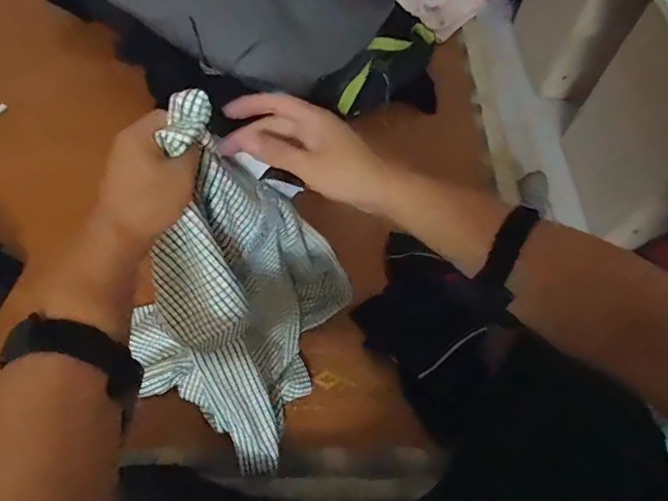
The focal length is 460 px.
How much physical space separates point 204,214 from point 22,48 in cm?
88.0

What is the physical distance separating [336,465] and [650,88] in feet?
3.268

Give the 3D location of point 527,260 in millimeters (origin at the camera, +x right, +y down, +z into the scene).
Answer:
(156, 8, 372)

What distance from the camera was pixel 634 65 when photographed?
0.972 meters

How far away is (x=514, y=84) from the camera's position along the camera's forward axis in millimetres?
1575

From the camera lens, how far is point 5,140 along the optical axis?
94.2cm

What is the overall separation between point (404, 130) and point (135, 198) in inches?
28.66

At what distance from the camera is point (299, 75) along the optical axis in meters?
0.928

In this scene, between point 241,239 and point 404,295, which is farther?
point 404,295

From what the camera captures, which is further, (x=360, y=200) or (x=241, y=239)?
(x=241, y=239)

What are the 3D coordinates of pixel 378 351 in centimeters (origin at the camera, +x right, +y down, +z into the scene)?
(6.9, 15.5, 70.8)

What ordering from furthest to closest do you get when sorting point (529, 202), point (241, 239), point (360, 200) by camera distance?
point (529, 202)
point (241, 239)
point (360, 200)

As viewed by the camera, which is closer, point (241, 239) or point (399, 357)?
point (241, 239)

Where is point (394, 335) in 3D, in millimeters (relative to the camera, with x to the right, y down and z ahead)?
(94, 132, 717)

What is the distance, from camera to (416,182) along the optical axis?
0.401 m

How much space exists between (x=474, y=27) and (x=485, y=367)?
898 millimetres

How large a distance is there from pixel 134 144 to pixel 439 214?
0.836ft

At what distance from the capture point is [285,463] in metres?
0.620

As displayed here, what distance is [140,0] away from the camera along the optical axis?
2.589 ft

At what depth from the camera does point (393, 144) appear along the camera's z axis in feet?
3.211

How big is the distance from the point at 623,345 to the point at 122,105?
1.041 metres

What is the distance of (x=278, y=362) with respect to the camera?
65.3 centimetres

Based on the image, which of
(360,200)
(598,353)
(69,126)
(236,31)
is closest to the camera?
(598,353)
